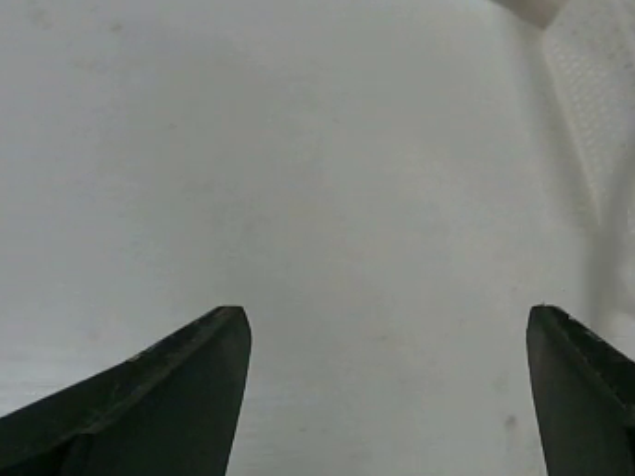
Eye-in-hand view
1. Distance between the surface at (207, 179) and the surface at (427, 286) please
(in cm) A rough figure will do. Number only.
16
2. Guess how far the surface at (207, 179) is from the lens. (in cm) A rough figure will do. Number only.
40
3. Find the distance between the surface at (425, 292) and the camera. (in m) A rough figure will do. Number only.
0.47
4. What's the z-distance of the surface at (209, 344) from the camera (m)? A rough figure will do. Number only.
0.13
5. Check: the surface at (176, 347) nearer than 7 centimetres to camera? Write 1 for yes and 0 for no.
0
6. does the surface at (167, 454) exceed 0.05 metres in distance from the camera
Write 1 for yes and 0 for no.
1
